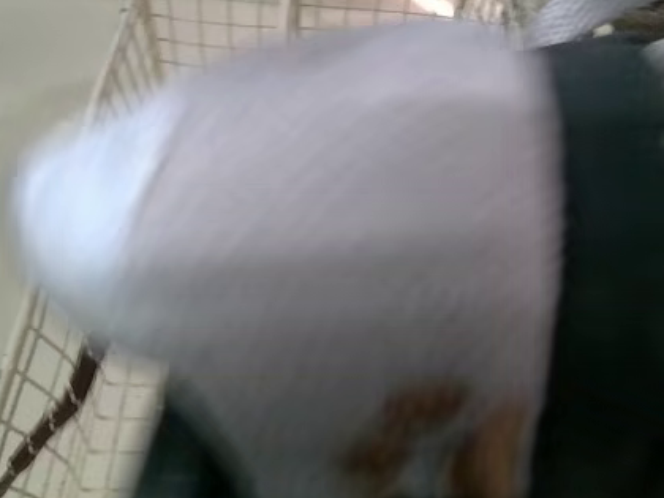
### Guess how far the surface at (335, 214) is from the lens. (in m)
Depth: 0.068 m.

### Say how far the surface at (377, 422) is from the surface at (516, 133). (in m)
About 0.037 m, straight-line.

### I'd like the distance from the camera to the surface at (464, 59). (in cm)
Depth: 7.4 cm.

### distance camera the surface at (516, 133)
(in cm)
About 6.9 cm from the camera.

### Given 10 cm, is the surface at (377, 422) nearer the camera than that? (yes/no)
Yes

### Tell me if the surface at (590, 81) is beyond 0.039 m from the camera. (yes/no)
Yes

